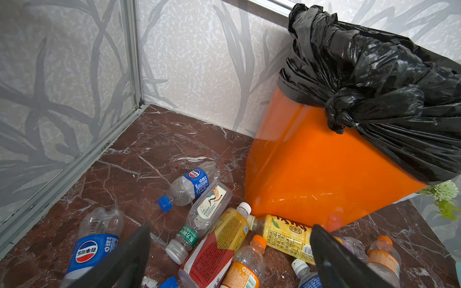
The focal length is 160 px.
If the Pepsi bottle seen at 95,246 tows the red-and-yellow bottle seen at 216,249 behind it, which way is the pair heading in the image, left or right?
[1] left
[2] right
1
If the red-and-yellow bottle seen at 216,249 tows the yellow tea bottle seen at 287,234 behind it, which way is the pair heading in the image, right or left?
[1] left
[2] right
1
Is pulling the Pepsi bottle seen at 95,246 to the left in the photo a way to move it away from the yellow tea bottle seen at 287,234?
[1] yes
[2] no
1
